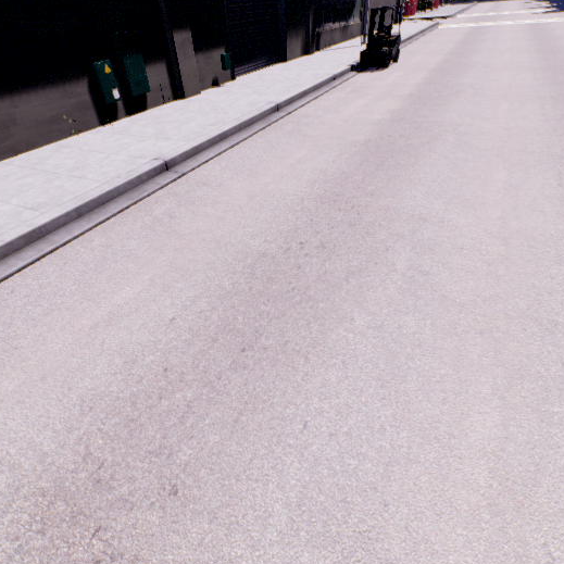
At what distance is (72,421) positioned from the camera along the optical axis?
9.27 ft

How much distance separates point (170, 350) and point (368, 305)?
2.10 m

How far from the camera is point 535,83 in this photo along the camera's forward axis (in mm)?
11511

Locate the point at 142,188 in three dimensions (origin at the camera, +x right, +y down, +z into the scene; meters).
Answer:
(-2.63, -1.77, 6.39)

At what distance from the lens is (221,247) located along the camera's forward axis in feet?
15.7

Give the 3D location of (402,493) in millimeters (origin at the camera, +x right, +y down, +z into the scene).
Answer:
(783, 1386, 2359)

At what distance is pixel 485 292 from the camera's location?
3.84 m

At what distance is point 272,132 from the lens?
901 centimetres

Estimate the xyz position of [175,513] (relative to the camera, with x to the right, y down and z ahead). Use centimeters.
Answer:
(-71, 152, 229)

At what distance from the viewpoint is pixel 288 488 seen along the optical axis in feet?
7.87

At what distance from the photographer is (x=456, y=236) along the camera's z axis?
186 inches

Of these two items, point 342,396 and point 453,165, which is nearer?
point 342,396

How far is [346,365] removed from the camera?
3167 mm

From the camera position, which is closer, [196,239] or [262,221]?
[196,239]

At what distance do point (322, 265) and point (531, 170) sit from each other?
463cm

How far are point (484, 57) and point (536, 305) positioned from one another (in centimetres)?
1798

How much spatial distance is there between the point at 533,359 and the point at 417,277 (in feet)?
4.36

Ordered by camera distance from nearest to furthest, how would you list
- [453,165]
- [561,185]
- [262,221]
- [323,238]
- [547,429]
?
[547,429] < [323,238] < [262,221] < [561,185] < [453,165]

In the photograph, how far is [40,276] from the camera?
4.44 meters

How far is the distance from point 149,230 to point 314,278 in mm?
2775

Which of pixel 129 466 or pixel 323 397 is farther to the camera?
pixel 323 397

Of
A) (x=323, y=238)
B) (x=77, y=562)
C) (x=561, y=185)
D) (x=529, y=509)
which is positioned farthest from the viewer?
(x=561, y=185)

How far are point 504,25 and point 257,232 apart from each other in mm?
35423
